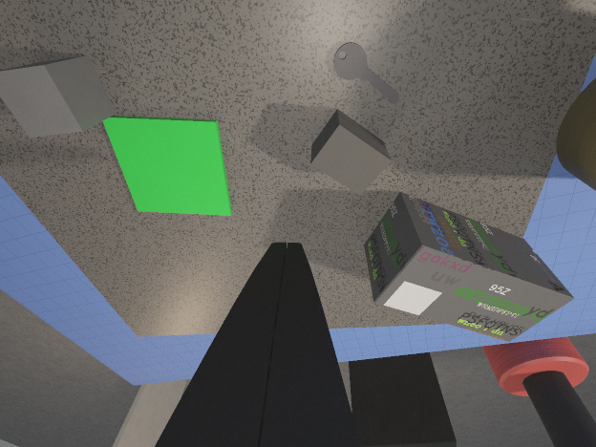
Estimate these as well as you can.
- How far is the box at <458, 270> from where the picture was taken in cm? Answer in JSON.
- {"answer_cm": 17.1}
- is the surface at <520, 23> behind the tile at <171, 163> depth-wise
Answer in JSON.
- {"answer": false}
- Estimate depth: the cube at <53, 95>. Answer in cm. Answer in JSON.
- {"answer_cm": 15.4}
